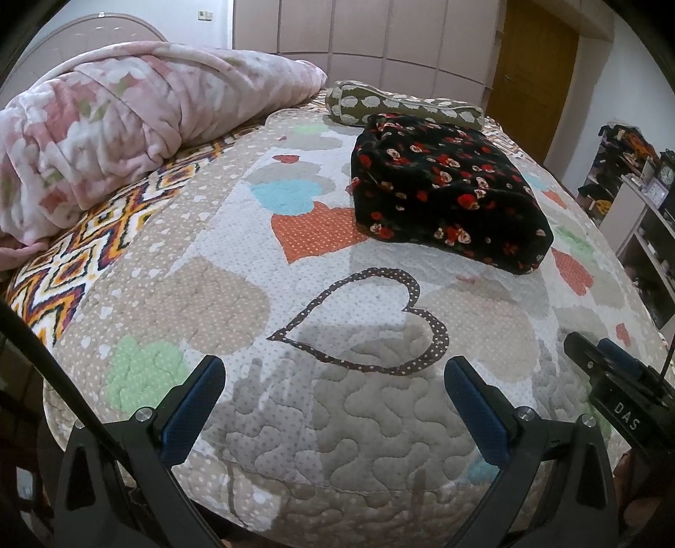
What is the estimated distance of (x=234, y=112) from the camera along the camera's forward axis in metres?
0.466

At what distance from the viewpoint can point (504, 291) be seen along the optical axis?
0.737 feet

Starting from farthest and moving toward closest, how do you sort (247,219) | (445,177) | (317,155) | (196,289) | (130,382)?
(317,155) > (247,219) > (445,177) > (196,289) > (130,382)

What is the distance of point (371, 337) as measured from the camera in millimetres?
185

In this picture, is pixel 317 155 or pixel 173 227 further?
pixel 317 155

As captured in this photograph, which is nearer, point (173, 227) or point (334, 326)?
point (334, 326)

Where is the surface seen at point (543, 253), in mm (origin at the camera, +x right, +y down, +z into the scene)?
(222, -31, 211)

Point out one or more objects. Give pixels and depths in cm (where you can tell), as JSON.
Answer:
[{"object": "green bolster pillow", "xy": [401, 108], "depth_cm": 51.2}, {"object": "plush pink floral blanket", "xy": [106, 127]}]

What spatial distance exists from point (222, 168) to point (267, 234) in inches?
7.81

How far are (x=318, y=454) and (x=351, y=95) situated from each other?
646 mm

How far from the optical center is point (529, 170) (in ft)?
1.777

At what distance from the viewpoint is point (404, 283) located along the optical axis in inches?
8.82

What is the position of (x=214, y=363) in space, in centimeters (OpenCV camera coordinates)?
(-5.3, 3.6, 10.2)

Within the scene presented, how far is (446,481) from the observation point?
113 mm

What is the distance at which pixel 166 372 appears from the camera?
14.4cm

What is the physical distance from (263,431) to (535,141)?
11.815 feet

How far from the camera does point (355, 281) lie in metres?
0.223

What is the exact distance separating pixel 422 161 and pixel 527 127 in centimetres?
322.3
